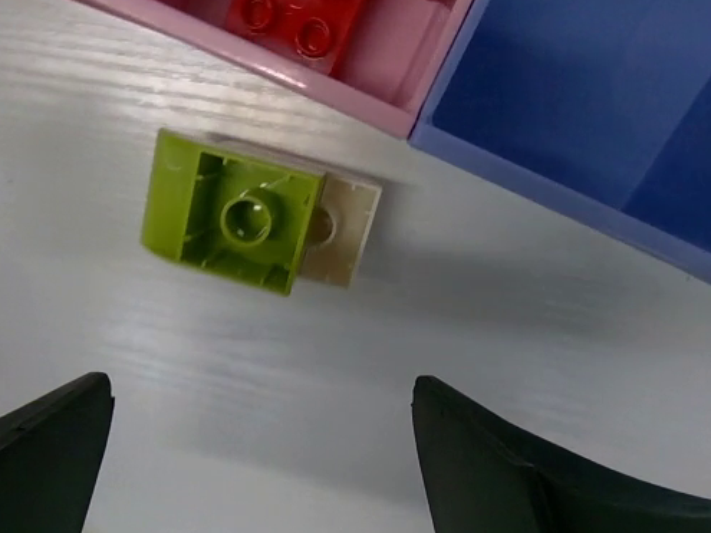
Sideways distance, fingertips to the lime green lego seen at [229, 213]? (in inches) Return JSON. Count left as positive. Answer: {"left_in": 0.3}
How far forward of the tool tip is the lime green lego seen at [229, 213], along the tool axis? (in inches) Return JSON. Answer: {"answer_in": 1.2}
